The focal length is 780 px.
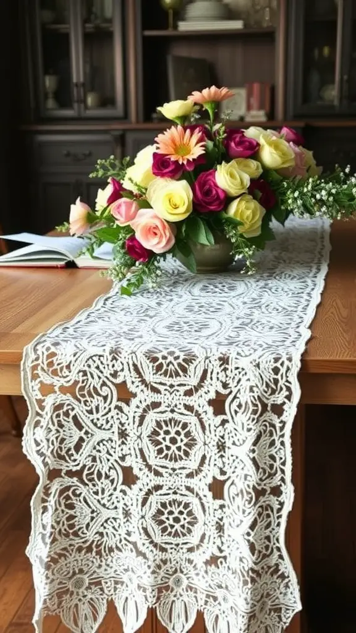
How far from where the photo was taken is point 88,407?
1.10 meters

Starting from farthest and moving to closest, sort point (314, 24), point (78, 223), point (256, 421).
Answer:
point (314, 24)
point (78, 223)
point (256, 421)

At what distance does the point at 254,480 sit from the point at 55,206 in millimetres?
3218

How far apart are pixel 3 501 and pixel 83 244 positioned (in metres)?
0.77

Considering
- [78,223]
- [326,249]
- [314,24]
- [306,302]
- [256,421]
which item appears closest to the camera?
[256,421]

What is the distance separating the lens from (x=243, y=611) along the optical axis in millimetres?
1088

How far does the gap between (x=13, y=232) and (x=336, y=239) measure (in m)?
2.43

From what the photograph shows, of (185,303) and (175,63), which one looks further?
(175,63)

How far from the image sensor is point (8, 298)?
58.1 inches

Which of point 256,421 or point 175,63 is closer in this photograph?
point 256,421

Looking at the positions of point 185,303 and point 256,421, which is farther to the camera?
point 185,303

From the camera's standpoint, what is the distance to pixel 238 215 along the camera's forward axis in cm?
142

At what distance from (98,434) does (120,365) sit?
4.3 inches

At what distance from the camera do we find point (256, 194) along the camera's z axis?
1464 mm

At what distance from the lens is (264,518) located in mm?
1082

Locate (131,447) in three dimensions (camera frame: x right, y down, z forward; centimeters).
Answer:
(-7, 19, 111)

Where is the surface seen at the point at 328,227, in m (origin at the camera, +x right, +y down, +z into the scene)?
(0.43, -0.26, 2.24)

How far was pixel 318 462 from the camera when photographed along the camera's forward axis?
95.0 inches

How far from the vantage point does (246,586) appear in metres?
1.08

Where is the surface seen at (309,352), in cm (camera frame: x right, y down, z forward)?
(18, 5, 107)

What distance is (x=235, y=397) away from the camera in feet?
3.48

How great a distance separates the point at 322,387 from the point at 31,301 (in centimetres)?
61

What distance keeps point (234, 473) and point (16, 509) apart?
47.9 inches
